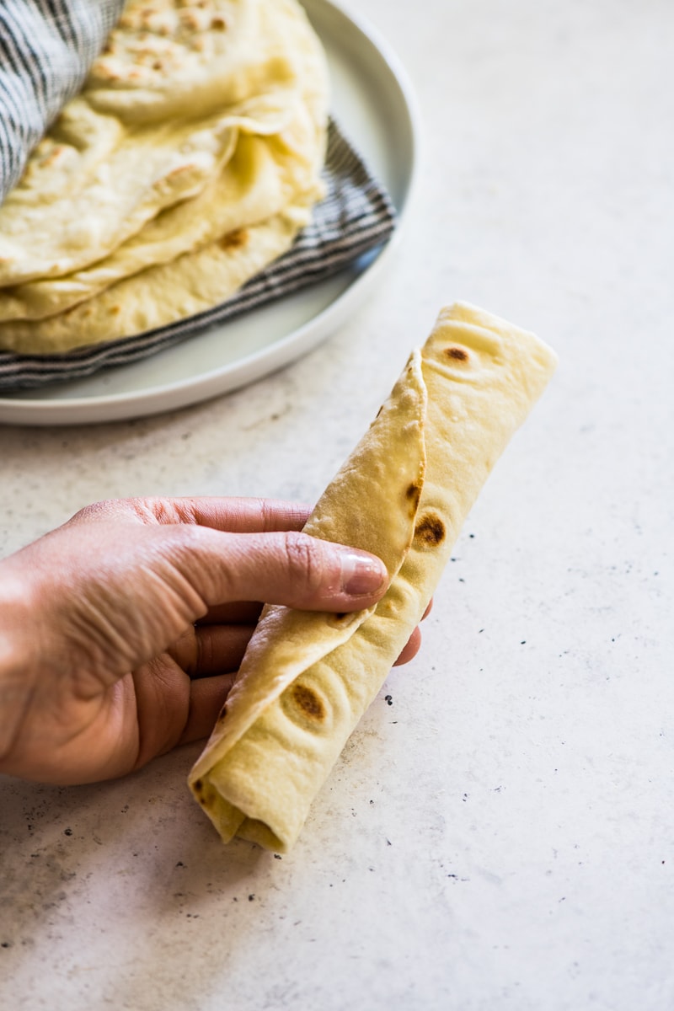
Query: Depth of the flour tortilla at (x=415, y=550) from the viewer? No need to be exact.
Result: 42 centimeters
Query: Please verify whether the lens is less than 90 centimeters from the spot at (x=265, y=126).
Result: Yep
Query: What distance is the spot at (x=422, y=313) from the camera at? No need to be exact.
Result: 56 centimeters
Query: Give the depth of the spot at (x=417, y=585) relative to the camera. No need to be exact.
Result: 42 centimeters
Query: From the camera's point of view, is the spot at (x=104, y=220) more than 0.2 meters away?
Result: Yep
